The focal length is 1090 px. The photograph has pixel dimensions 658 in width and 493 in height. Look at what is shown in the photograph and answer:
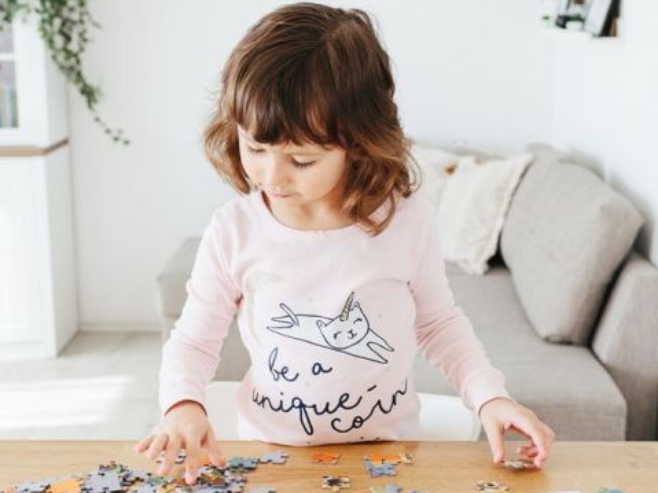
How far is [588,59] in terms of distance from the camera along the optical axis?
3.84 metres

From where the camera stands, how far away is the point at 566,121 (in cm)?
424

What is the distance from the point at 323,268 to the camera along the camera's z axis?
4.84ft

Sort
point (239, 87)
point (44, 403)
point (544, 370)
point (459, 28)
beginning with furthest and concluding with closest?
point (459, 28) > point (44, 403) > point (544, 370) > point (239, 87)

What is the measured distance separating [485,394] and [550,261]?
5.83 ft

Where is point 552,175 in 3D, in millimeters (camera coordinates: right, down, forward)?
(722, -230, 3514)

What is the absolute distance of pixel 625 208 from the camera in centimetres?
287

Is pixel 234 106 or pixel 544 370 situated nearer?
pixel 234 106

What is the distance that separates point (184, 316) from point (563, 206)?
193 cm

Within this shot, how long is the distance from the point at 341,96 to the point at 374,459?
0.44m

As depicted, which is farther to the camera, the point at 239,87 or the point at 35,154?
the point at 35,154

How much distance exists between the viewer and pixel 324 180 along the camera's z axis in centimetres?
138

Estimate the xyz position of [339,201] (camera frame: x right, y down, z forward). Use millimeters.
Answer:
(15, -62, 1496)

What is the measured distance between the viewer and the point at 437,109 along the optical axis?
4617 mm

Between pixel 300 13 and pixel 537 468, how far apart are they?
25.1 inches

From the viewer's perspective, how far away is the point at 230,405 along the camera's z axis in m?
1.70

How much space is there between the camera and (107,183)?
15.2ft

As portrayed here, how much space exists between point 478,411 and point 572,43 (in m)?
3.01

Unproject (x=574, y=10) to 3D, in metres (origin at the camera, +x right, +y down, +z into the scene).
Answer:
(0.87, -0.83, 3.86)

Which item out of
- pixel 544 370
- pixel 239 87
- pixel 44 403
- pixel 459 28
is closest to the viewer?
pixel 239 87

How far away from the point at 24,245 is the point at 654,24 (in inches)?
101

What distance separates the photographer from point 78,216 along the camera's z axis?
184 inches
